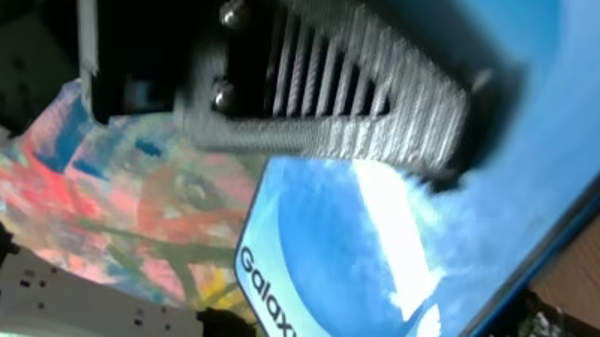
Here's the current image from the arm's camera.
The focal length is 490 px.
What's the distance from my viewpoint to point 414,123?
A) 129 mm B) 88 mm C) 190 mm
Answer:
B) 88 mm
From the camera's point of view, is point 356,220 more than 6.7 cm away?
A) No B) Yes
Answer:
B) Yes
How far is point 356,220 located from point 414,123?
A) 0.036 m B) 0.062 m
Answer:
A) 0.036 m
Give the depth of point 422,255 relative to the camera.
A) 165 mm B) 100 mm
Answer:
B) 100 mm
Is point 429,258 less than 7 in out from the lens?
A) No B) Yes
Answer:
B) Yes
